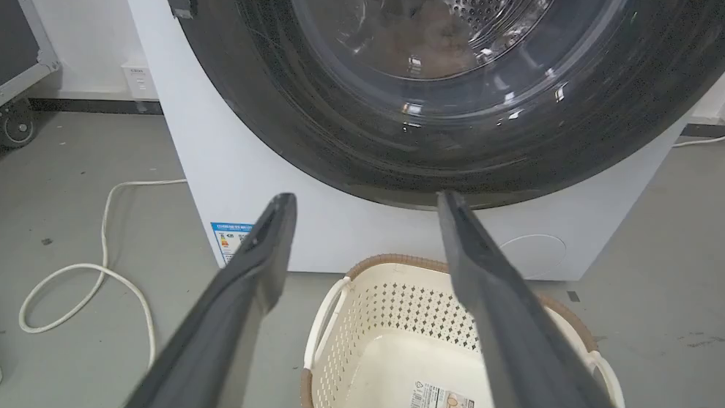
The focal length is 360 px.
The camera is separated from point (x=34, y=349) by 0.53 m.
The distance from the camera to point (x=348, y=123) comes out to 0.38 m.
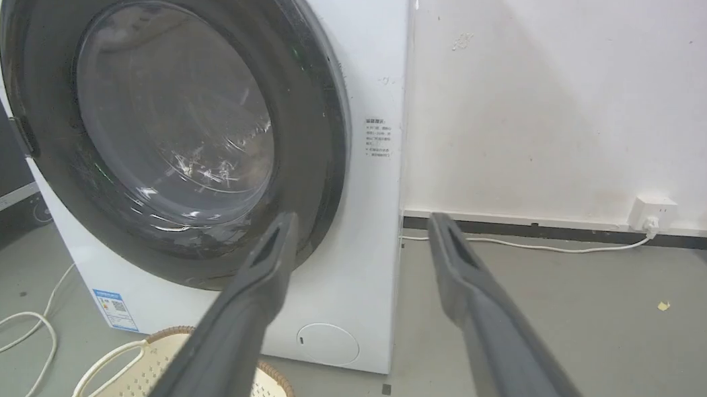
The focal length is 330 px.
The camera is separated from point (x=356, y=132) by 0.39 m.
The distance from the camera to point (x=192, y=158) comes out to 0.50 m.
